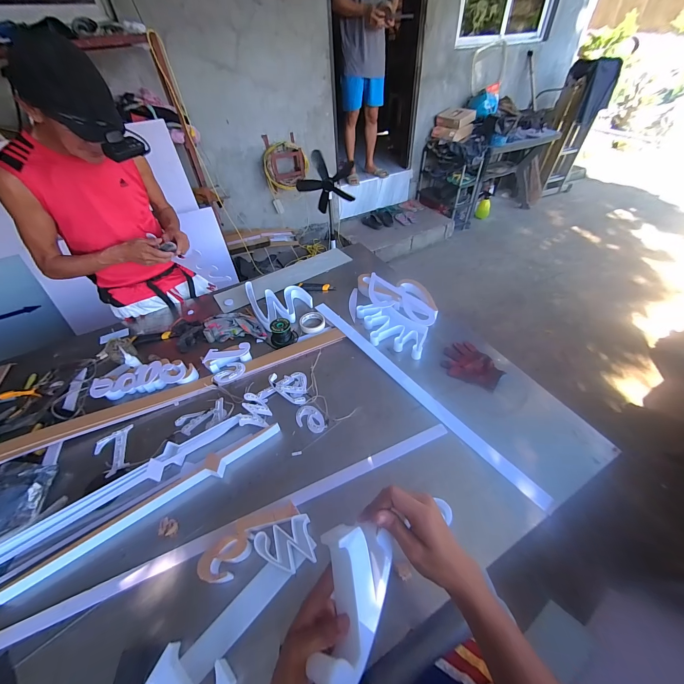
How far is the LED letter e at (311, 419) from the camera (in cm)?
80.7
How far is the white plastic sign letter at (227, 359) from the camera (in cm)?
93.8
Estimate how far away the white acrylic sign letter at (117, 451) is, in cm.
76.7
